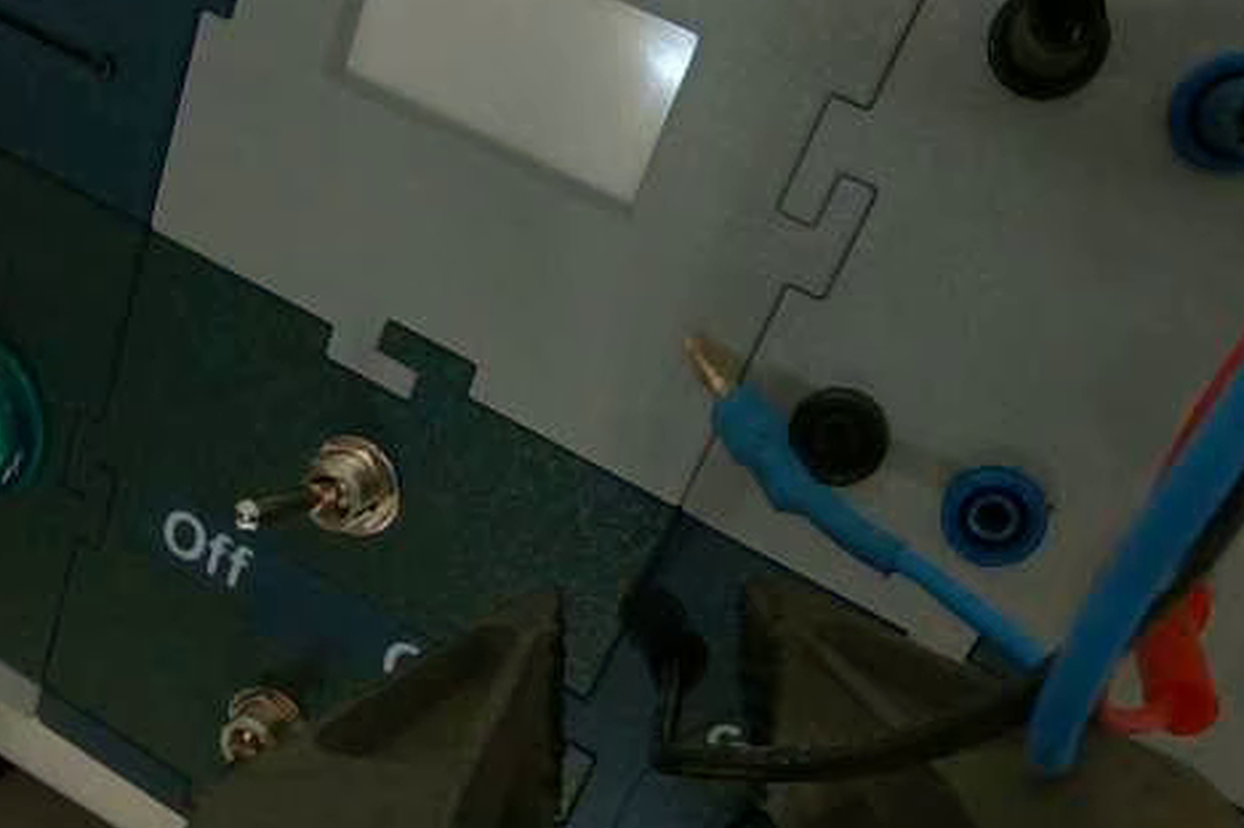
Input: For this image, determine the depth of the blue socket @ (989,509).
A) 0.07 meters B) 0.15 meters
Output: B) 0.15 meters
Input: For this image, determine the depth of the empty black socket @ (840,435).
A) 0.16 meters B) 0.33 meters C) 1.51 meters D) 0.71 meters
Output: A) 0.16 meters
Input: Measured side to side, is the blue socket @ (989,509) larger than 0.03 meters?
A) Yes B) No
Output: B) No
